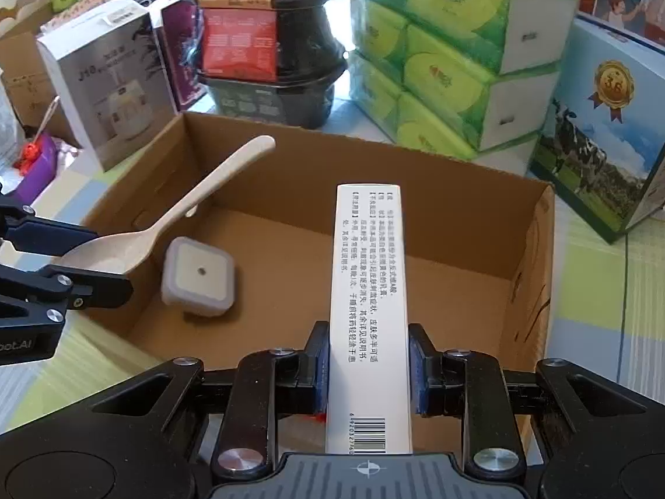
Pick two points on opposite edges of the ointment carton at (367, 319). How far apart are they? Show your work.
True size ≈ 2.4 cm
Edges: (329, 319), (408, 319)
Size in the image = 408 − 329 = 79 px
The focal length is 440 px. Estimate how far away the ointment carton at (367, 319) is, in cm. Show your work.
Distance from the camera = focal length × true size ÷ size in the image = 440 × 2.4 ÷ 79 = 13.4 cm
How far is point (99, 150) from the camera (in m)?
0.491
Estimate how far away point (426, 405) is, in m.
0.097
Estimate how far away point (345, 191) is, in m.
0.161
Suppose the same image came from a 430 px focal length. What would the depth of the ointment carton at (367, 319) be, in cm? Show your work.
Distance from the camera = focal length × true size ÷ size in the image = 430 × 2.4 ÷ 79 = 13.1 cm
